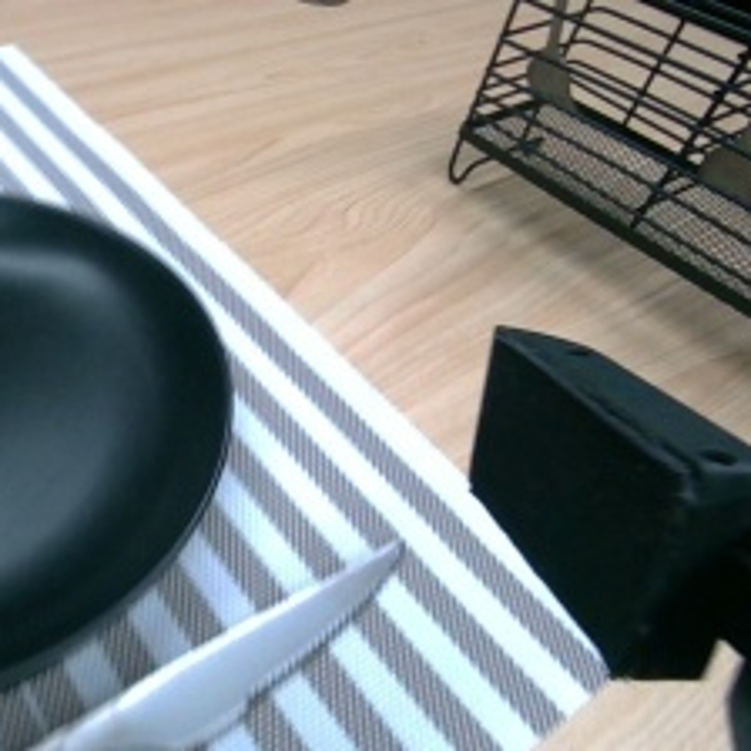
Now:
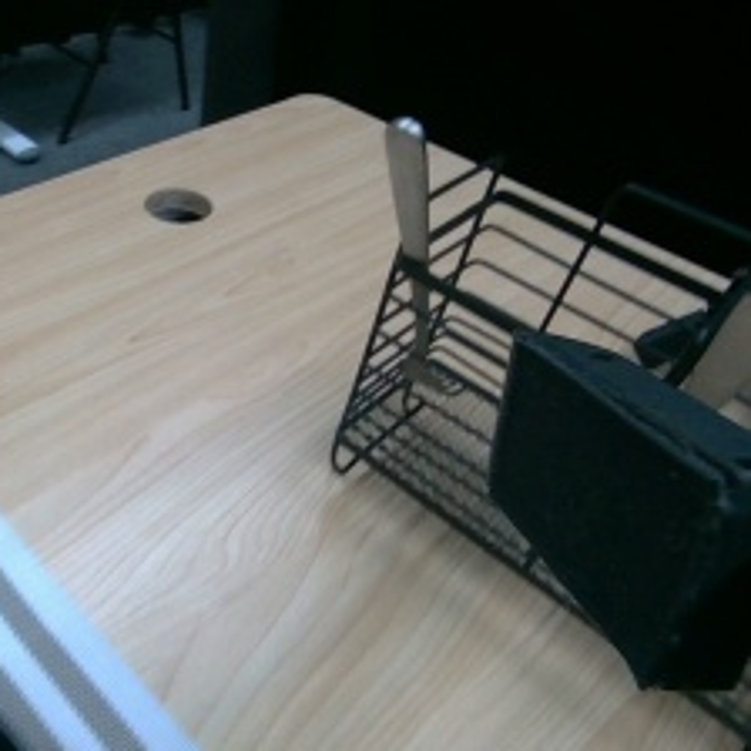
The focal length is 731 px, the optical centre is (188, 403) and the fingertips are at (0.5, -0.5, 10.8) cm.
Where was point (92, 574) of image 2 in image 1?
[227, 215]
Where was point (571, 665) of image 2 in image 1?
[661, 330]
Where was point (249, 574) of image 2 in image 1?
[367, 235]
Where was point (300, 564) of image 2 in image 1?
[412, 235]
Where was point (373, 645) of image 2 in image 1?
[475, 292]
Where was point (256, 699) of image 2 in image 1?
[366, 309]
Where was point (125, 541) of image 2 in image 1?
[257, 199]
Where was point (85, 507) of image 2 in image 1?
[222, 175]
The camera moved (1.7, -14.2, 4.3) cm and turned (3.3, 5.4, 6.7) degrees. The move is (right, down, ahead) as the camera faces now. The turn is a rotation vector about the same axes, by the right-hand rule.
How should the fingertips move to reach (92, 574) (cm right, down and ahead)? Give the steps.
In image 1: (227, 215)
Lens distortion: small
Corrected for the turn = (227, 215) rotated by (-3.3, -5.4, -6.7) degrees = (139, 260)
Parallax in y = 260 - 574 = -314 px
Pixels from centre = 260 - 403 = -143 px
Depth = (focal length * move down - pixels from centre * move ahead) / parallax = (731 * (-14.2) - (-143) * 4.3) / (-314) = (-10380.2 - (-614.9)) / (-314) = -9765.3 / (-314) = 31.1 cm
Right of the camera = (x - centre x) * depth / focal length = (92 - 188) * 31.1 / 731 = -4.1 cm
Down from the camera = (y - centre y) * depth / focal length = (574 - 403) * 31.1 / 731 = 7.3 cm
From the fingertips = (right, down, depth) - fingertips = (-4.1, 7.3, 31.1) - (0.5, -0.5, 10.8) = (-4.6, 7.8, 20.3) cm
Would the fingertips close on that exact spot? no
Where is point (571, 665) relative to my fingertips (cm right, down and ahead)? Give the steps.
In image 1: (661, 330)
Lens distortion: small
Corrected for the turn = (661, 330) rotated by (-3.3, -5.4, -6.7) degrees = (558, 327)
Parallax in y = 327 - 665 = -338 px
Pixels from centre = 327 - 403 = -76 px
Depth = (focal length * move down - pixels from centre * move ahead) / parallax = (731 * (-14.2) - (-76) * 4.3) / (-338) = (-10380.2 - (-326.8)) / (-338) = -10053.4 / (-338) = 29.7 cm
Right of the camera ≈ 15.8 cm
Down from the camera ≈ 10.8 cm
From the fingertips = (right, down, depth) - fingertips = (15.8, 10.8, 29.7) - (0.5, -0.5, 10.8) = (15.3, 11.3, 18.9) cm
Would the fingertips close on that exact spot? no
